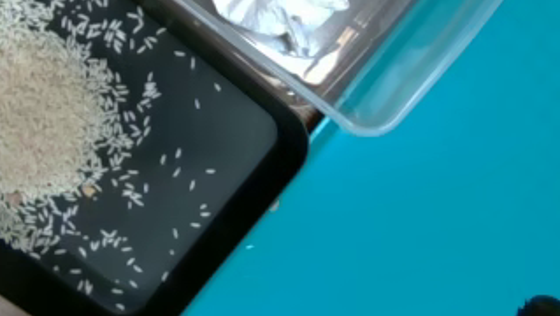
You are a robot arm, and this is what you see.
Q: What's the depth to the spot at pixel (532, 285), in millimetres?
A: I'd estimate 430 millimetres.
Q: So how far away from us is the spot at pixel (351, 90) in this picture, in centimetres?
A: Depth: 36.0 centimetres.
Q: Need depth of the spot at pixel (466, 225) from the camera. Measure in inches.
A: Around 16.1 inches.
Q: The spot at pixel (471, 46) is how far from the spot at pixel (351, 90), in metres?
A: Close to 0.091 metres.
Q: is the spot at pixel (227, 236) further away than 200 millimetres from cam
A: Yes
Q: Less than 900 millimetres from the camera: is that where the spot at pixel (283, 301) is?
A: Yes
